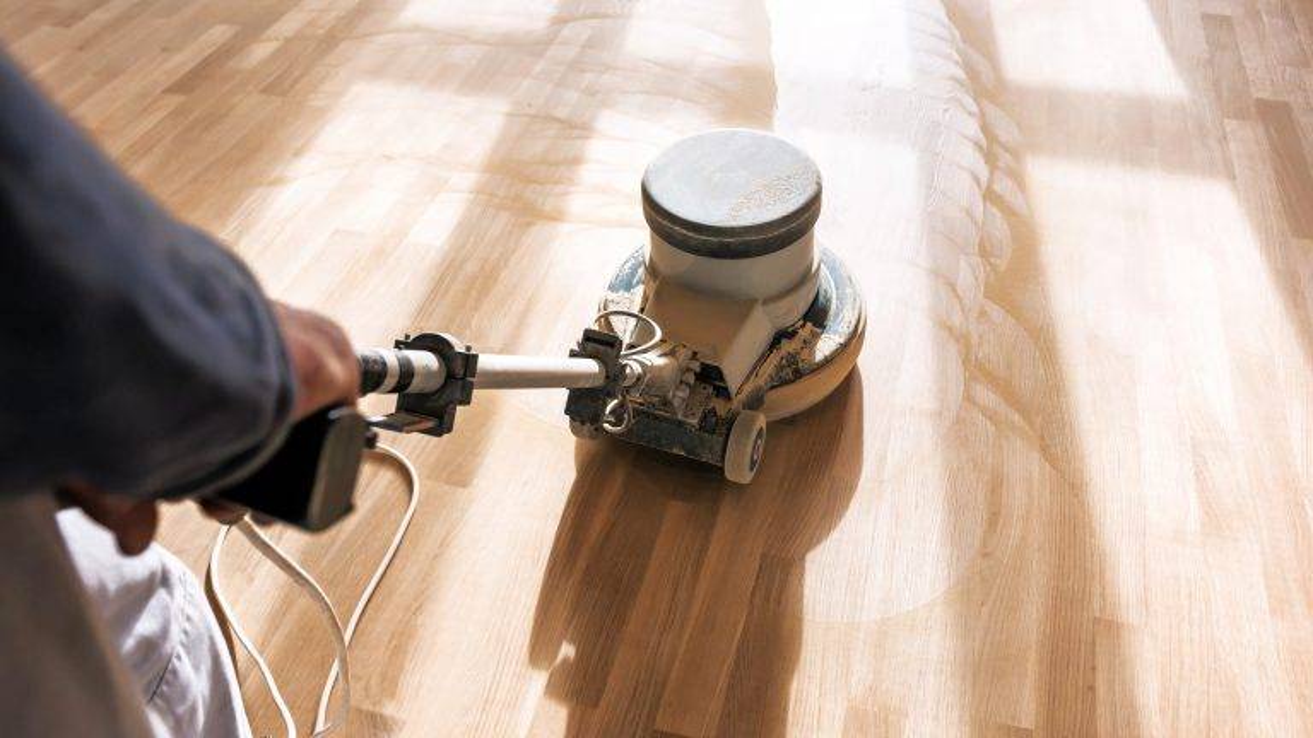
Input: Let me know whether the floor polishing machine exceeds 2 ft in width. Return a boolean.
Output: False
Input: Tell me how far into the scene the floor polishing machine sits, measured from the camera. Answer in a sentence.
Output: The distance between the lens and the floor polishing machine is 8.0 ft.
